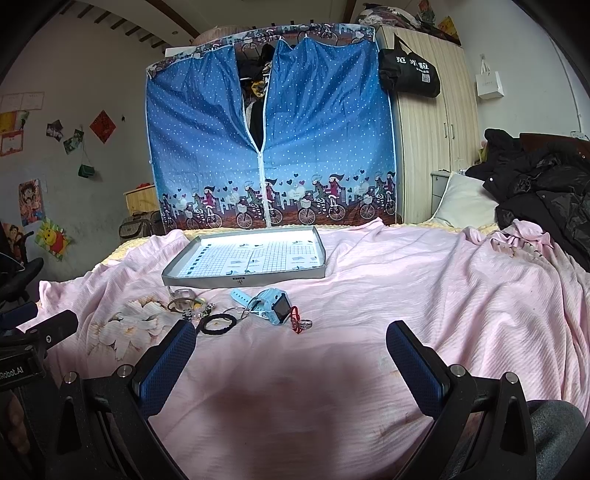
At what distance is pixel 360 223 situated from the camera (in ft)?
4.251

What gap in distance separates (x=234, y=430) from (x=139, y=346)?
166 millimetres

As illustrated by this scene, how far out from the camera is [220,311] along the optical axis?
1.117 feet

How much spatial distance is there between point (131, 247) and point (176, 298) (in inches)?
21.01

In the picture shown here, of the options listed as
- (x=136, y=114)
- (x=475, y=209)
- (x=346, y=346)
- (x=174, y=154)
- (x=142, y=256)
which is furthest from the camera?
(x=136, y=114)

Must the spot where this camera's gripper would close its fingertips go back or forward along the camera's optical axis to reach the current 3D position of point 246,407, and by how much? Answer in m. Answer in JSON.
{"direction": "forward", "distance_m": 0.055}

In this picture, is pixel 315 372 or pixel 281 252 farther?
pixel 281 252

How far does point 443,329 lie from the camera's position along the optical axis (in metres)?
0.241

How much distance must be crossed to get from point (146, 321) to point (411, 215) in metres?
1.455

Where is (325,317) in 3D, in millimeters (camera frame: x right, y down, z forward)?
(49, 87, 319)

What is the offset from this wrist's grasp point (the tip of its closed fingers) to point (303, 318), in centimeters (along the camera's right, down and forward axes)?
(1.6, 5.4, 20.0)

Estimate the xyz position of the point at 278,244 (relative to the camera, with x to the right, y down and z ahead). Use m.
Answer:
(-0.035, -0.034, 0.609)

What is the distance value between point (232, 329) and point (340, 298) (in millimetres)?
180

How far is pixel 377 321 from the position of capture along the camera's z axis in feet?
0.944

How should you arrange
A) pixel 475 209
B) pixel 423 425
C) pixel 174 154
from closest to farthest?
pixel 423 425, pixel 475 209, pixel 174 154

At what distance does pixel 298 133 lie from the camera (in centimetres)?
111.0

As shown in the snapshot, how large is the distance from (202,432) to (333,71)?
1.461 metres

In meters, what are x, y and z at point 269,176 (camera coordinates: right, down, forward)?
(-0.121, -0.446, 1.193)

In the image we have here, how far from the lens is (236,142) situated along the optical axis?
1.140 metres

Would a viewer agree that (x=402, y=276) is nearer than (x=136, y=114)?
Yes

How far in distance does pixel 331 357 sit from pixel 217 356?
13.1cm

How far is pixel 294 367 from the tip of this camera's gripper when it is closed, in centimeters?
13.2

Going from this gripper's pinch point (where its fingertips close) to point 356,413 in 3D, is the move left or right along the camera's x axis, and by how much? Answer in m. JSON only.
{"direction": "right", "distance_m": 0.059}

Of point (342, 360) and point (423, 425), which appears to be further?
point (342, 360)

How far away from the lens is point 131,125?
2018 millimetres

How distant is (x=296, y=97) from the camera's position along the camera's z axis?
3.394 feet

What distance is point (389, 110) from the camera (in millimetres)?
1030
